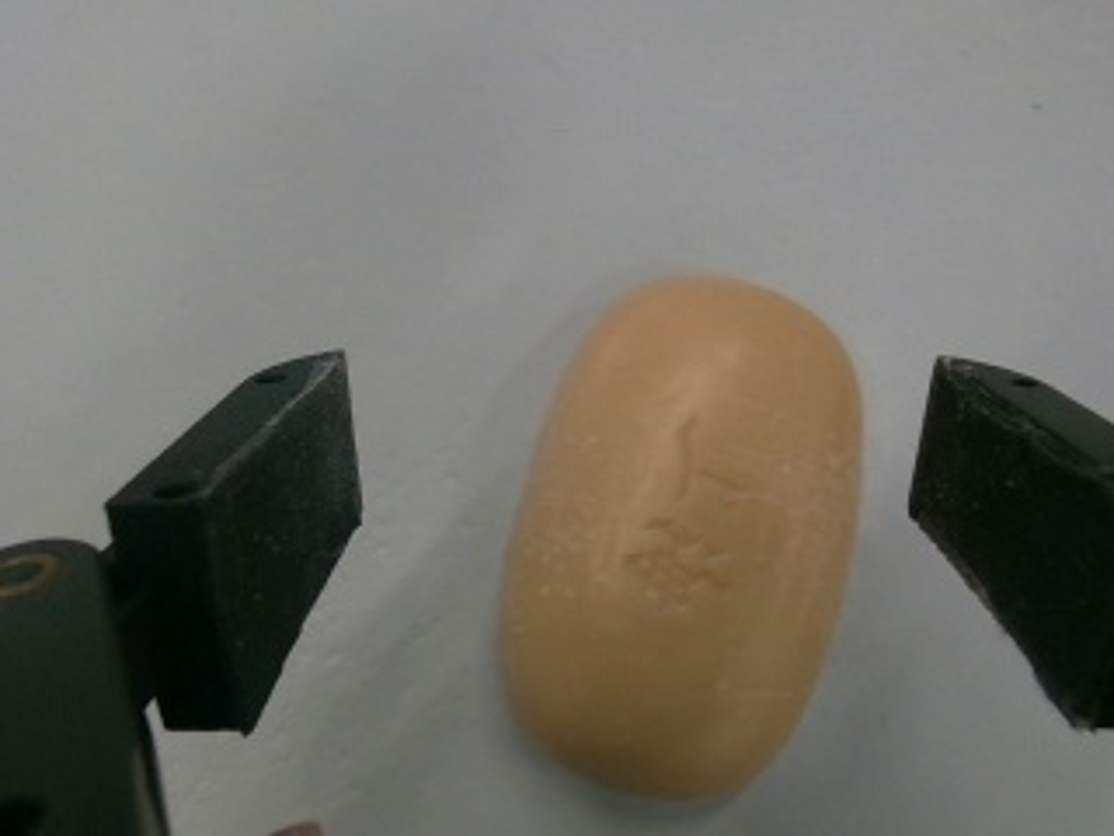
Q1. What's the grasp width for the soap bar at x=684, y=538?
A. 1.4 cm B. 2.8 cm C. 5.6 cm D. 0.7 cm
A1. C. 5.6 cm

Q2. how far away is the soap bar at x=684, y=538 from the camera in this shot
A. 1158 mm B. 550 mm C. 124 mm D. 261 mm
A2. C. 124 mm

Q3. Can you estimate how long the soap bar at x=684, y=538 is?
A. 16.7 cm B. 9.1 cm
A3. B. 9.1 cm

